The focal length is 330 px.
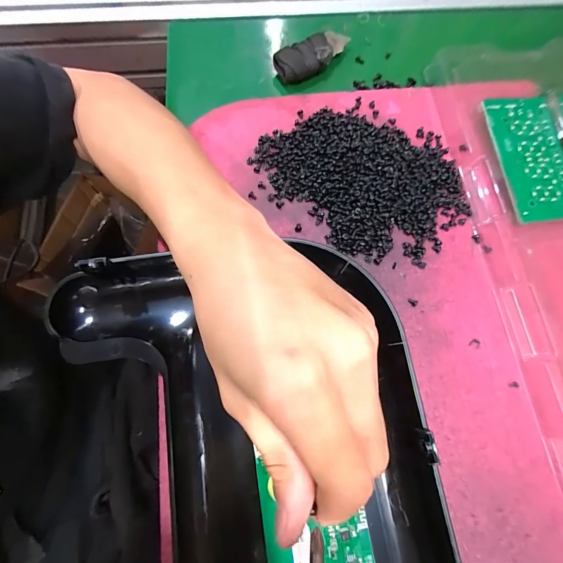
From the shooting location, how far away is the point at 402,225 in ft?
0.823

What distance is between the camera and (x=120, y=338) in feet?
0.682

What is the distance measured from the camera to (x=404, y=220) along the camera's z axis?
249mm

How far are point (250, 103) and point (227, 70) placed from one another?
0.045m

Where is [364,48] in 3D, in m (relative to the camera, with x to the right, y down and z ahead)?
(0.076, -0.216, 0.296)

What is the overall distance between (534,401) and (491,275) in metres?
0.088

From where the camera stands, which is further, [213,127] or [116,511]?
[116,511]

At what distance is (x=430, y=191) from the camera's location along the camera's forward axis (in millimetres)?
255

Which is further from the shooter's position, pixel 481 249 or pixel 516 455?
pixel 481 249

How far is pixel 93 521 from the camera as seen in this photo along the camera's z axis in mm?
340

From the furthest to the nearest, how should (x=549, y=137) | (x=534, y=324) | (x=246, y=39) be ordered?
(x=246, y=39) > (x=549, y=137) > (x=534, y=324)

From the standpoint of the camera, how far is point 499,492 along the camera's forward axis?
8.43 inches

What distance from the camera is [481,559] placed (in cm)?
20.9

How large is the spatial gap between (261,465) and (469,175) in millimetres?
258

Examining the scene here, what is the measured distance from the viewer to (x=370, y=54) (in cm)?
29.5

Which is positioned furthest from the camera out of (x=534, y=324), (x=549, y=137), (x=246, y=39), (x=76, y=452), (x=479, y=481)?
(x=76, y=452)

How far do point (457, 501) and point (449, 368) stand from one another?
79 millimetres

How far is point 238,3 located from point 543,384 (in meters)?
0.411

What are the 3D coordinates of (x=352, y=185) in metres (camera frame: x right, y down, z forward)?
(0.053, -0.072, 0.245)

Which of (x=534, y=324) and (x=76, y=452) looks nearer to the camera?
(x=534, y=324)

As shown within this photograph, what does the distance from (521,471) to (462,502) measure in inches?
1.70

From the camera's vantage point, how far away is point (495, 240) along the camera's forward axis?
0.250 meters

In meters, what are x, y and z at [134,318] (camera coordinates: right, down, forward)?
(-0.098, 0.024, 0.222)
